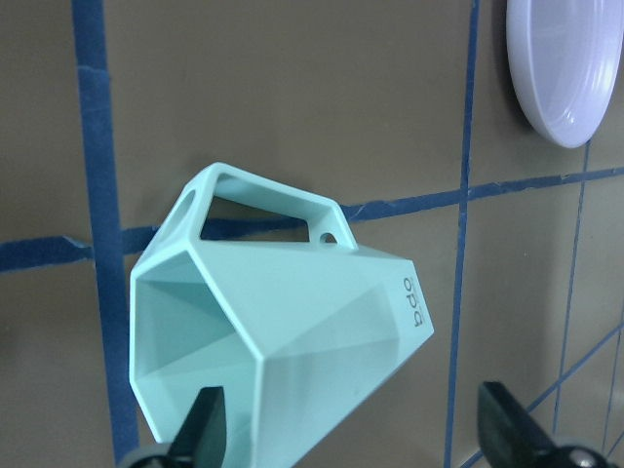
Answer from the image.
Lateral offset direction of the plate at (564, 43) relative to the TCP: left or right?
Right
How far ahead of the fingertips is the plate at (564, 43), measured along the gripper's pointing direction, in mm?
253 mm
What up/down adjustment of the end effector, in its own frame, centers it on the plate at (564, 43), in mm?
196 mm up
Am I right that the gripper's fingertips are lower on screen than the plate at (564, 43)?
Yes
